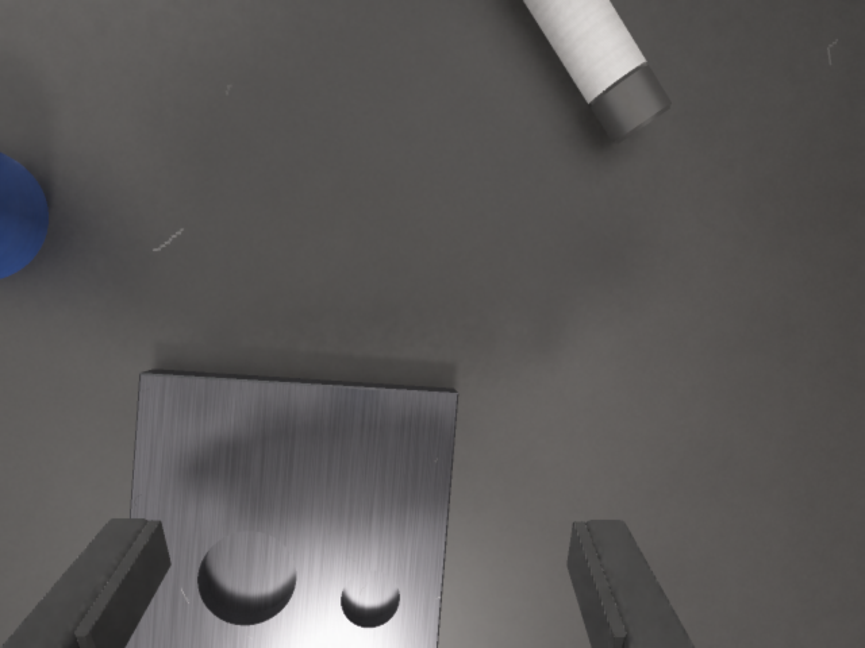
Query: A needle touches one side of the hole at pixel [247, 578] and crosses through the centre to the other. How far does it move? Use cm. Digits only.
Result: 2.3
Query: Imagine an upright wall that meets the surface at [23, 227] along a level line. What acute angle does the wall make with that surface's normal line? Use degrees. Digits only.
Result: 87
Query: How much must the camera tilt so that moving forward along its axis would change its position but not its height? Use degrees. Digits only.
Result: 84
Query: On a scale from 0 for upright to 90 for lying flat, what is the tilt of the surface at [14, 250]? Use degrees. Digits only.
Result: 3
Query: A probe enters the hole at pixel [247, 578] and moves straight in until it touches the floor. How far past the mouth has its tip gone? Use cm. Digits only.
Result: 0.6
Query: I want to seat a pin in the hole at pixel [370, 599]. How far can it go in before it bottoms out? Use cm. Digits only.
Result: 0.4
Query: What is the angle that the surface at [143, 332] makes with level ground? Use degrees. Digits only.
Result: 0
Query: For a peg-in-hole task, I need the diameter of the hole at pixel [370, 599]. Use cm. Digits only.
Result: 1.5
